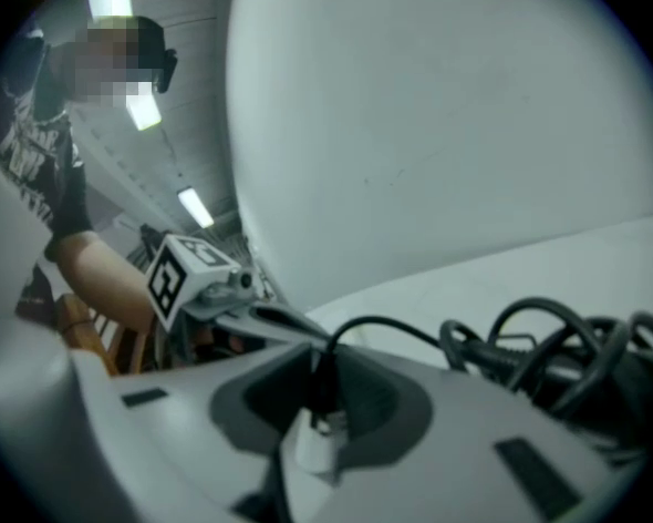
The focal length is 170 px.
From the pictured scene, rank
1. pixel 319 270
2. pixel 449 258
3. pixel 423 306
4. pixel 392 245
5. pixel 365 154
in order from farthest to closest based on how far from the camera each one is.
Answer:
pixel 319 270 → pixel 392 245 → pixel 365 154 → pixel 449 258 → pixel 423 306

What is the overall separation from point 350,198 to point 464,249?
11.58 inches

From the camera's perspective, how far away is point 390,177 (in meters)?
0.30

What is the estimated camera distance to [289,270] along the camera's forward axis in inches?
57.16

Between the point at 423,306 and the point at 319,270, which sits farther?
the point at 319,270

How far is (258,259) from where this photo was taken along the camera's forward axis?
131.59 inches

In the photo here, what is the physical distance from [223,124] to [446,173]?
1.89m

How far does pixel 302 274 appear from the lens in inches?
45.62

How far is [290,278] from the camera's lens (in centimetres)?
160.5

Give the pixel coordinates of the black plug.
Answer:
[319, 398]

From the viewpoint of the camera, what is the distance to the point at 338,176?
42.1cm

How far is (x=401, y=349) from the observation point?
0.509 feet

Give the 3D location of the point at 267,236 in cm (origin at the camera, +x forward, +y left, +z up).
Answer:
(156.6, 57.8, 24.5)

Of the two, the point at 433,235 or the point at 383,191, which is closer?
the point at 433,235

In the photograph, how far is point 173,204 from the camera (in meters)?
1.93

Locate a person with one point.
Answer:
[65, 174]

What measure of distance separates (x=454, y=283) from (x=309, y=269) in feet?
2.75

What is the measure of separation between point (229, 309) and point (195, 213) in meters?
2.74

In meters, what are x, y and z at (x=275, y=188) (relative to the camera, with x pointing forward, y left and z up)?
(0.832, 0.274, 0.390)
